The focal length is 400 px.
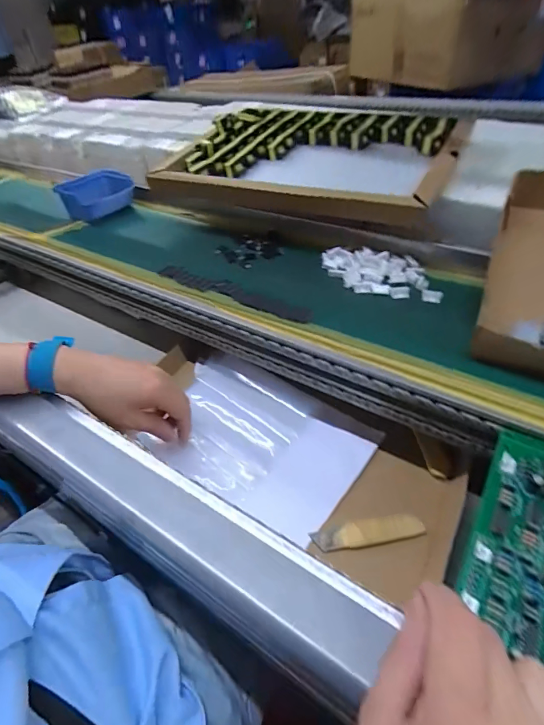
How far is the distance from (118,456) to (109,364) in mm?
107

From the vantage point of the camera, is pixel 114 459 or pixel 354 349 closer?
pixel 114 459

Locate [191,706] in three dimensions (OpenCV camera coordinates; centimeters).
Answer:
(-6.1, 25.8, 29.8)

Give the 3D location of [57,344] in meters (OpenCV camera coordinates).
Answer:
(-0.199, -0.017, 0.370)

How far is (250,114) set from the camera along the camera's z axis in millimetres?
668

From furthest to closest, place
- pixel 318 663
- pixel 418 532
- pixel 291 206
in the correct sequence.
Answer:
pixel 291 206
pixel 418 532
pixel 318 663

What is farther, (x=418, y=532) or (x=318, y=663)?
(x=418, y=532)

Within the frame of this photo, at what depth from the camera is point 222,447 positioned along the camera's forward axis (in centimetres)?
42.8

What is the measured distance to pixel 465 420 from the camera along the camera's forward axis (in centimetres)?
32.4

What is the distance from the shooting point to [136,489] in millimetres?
284

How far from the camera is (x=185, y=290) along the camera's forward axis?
1.531 feet

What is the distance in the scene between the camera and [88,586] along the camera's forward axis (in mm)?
328

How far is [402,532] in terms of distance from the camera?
0.349m

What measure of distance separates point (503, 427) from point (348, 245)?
29.5cm

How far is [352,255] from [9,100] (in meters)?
1.134

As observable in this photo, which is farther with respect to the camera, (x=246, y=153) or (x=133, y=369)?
(x=246, y=153)

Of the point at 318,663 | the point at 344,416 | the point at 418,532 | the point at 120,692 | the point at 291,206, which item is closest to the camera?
the point at 318,663

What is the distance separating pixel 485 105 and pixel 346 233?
0.819m

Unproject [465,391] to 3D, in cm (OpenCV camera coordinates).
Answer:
(15.9, 2.4, 32.7)

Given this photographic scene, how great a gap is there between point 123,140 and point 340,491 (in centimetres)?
78.9

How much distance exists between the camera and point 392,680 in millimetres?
176

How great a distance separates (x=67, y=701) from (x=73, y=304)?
1.933 feet

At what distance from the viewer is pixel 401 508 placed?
1.193 feet
